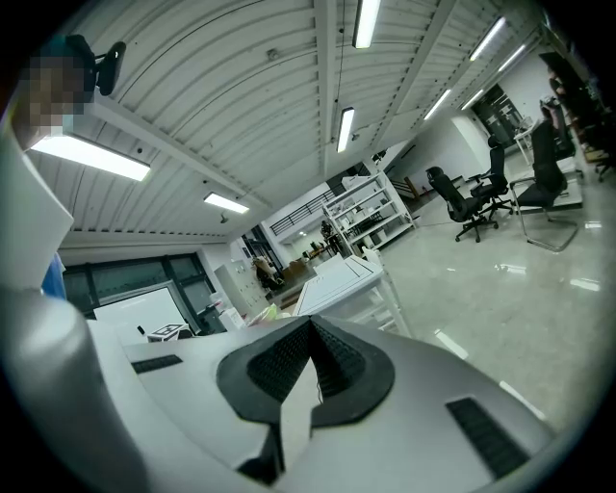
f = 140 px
Quick sanity check: pixel (x=285, y=298) more than 2.7 m out from the camera?
A. Yes
B. No
-> A
Quick sanity check: pixel (x=404, y=157) more than 2 m out from the camera?
A. Yes
B. No
-> A
Quick sanity check: pixel (x=276, y=246) more than 3 m out from the camera?
A. Yes
B. No
-> A
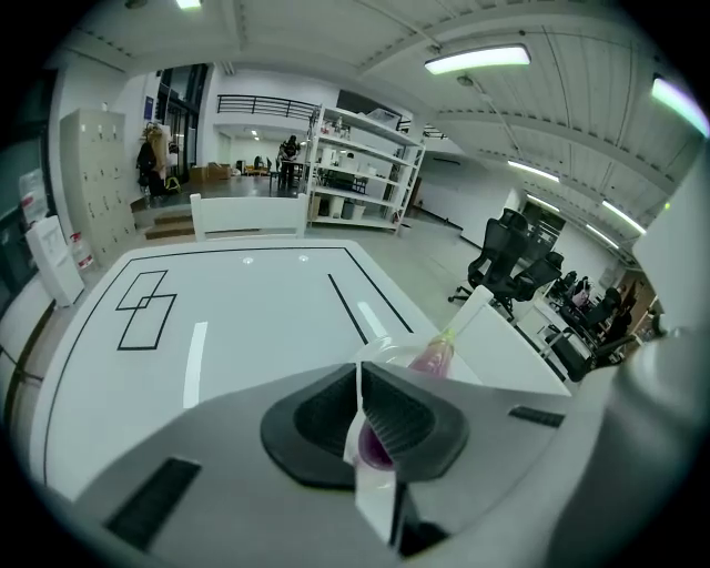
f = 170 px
Quick sanity check: pixel (x=363, y=324) more than 0.49 m out from the camera?
A. Yes
B. No
-> B
Quick sanity check: pixel (x=455, y=172) more than 2 m out from the camera?
A. No
B. Yes
-> B
Quick sanity check: pixel (x=443, y=195) more than 2.2 m out from the camera?
A. Yes
B. No
-> A
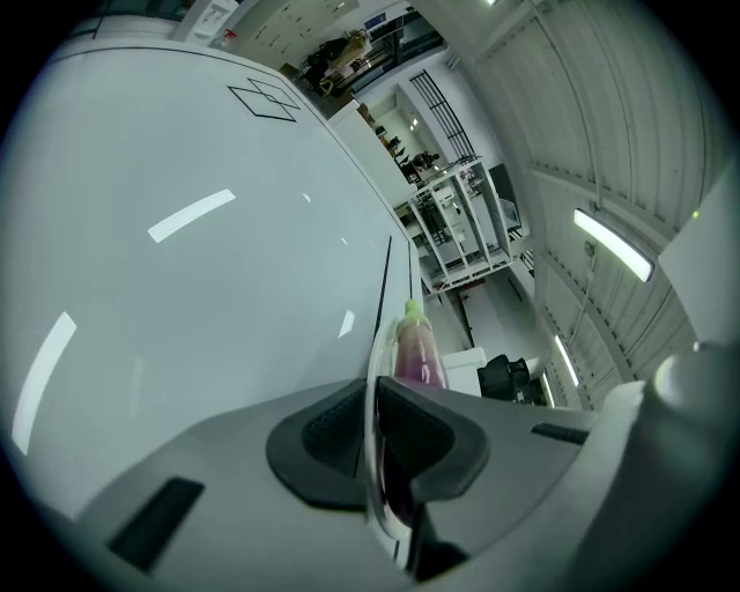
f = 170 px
Quick sanity check: pixel (x=427, y=265) more than 8 m out from the camera?
A. Yes
B. No
-> B
Quick sanity check: pixel (x=235, y=285) more than 0.2 m out from the camera?
A. No
B. Yes
-> A
Quick sanity check: pixel (x=350, y=238) more than 0.08 m out from the camera?
A. No
B. Yes
-> B
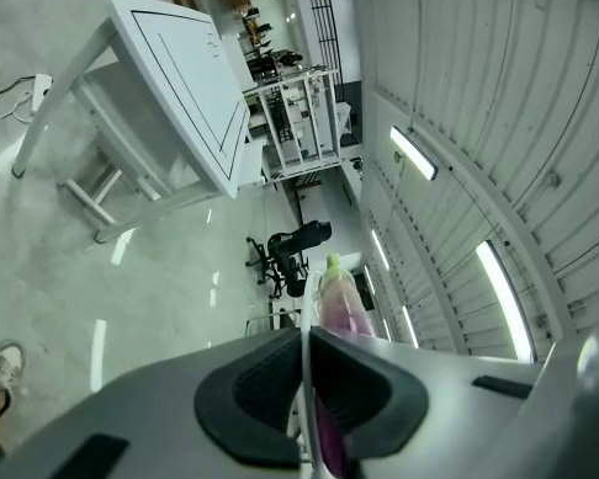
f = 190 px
Quick sanity check: pixel (x=431, y=207) more than 1.4 m out from the camera?
A. No
B. Yes
-> B
Quick sanity check: pixel (x=383, y=175) more than 2 m out from the camera?
A. No
B. Yes
-> B
Quick sanity check: pixel (x=386, y=118) more than 6 m out from the camera?
A. Yes
B. No
-> B
